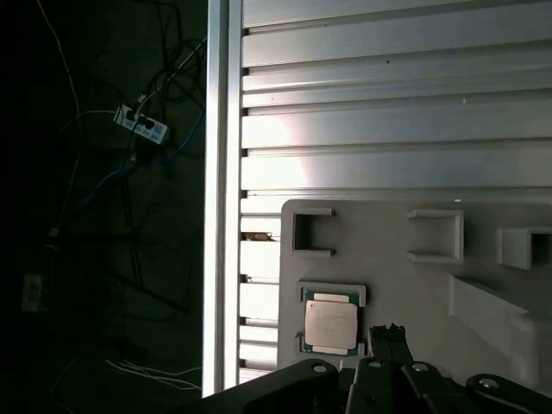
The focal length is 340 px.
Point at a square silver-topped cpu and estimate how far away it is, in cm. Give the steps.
Position in the image: (330, 321)
Edge pixels: (306, 323), (357, 326)
Apparent size = √((357 − 306)² + (326 − 323)²) = 51 px
Real size ≈ 4.3 cm
Distance from the camera = focal length × real size / apparent size = 340 × 4.3 / 51 = 28.7 cm
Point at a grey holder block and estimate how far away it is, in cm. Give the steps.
Position in the image: (523, 247)
Edge pixels: (524, 228), (524, 269)
Apparent size = 269 − 228 = 41 px
Real size ≈ 2.8 cm
Distance from the camera = focal length × real size / apparent size = 340 × 2.8 / 41 = 23.2 cm
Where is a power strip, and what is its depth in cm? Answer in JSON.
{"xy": [148, 128], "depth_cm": 128.3}
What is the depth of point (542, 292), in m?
0.247
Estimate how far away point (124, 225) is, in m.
1.310
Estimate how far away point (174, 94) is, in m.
1.263
